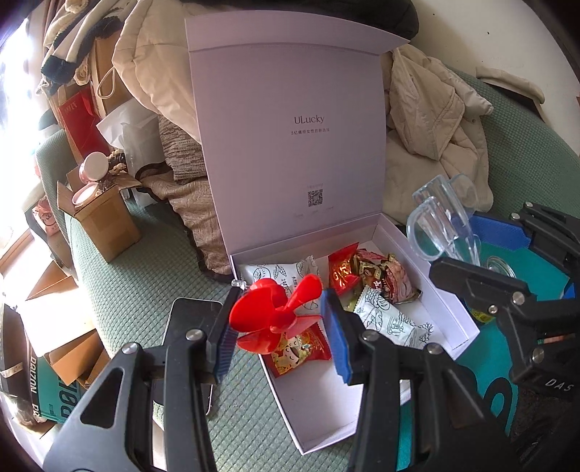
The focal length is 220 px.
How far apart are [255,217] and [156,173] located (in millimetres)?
235

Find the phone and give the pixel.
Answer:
(180,329)

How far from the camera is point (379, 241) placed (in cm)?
31.7

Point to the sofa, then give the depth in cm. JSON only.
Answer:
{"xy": [145, 276], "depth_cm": 28.3}

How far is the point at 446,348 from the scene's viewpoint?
0.196 meters

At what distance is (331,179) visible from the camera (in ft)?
0.817

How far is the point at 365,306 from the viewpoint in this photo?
21.4 cm

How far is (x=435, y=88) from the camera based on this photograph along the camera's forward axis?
29.8 centimetres

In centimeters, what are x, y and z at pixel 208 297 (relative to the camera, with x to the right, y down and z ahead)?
(-9.5, 8.2, 26.6)

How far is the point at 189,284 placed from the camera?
27.9 centimetres

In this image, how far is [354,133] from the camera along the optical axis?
23.2 centimetres

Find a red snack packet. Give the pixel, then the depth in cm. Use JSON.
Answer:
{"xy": [301, 354], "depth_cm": 19.4}

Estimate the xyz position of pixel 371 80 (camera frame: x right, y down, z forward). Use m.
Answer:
(0.106, -0.184, 0.207)

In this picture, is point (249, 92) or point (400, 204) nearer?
point (249, 92)

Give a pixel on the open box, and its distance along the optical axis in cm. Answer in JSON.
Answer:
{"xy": [450, 301], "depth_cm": 20.0}

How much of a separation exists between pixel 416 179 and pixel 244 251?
0.290 metres

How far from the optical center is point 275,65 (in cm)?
17.2

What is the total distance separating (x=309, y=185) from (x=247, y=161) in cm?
7.6

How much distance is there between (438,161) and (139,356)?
46.0cm

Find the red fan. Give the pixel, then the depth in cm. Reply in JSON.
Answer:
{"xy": [276, 314], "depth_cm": 9.5}

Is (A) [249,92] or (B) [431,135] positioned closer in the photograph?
(A) [249,92]

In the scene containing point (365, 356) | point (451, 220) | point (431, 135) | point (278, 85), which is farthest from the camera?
point (431, 135)
